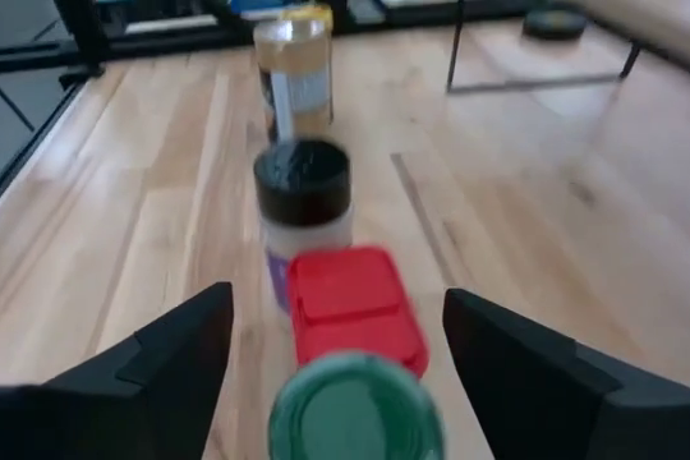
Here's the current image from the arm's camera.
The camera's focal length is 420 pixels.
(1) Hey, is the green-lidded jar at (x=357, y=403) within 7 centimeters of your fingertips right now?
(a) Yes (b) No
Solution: (a) Yes
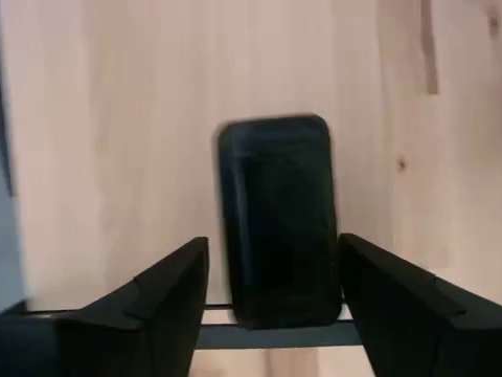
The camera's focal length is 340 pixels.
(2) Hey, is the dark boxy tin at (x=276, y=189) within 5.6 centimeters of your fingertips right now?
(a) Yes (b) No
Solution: (a) Yes
